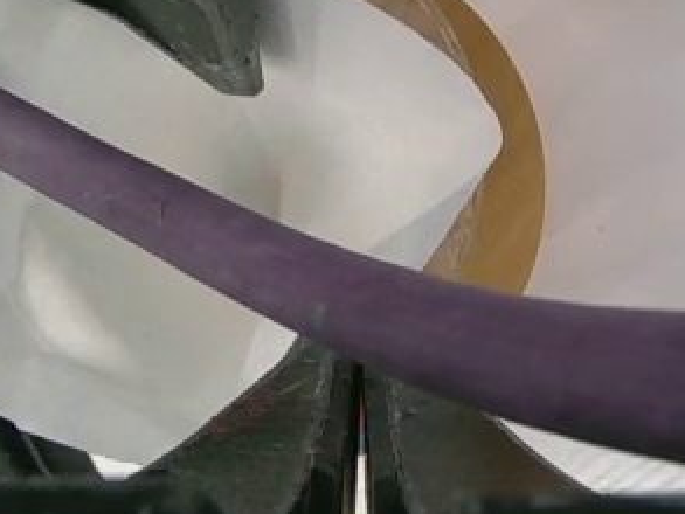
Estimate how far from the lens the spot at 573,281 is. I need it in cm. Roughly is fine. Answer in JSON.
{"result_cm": 34}

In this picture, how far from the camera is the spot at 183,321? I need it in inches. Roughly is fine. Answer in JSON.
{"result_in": 7}

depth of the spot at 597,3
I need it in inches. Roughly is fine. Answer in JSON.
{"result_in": 13}

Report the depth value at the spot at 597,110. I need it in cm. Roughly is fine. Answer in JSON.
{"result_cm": 34}

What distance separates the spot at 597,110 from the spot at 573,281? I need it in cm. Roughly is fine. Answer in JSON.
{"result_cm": 6}

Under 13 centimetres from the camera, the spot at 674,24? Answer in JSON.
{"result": false}

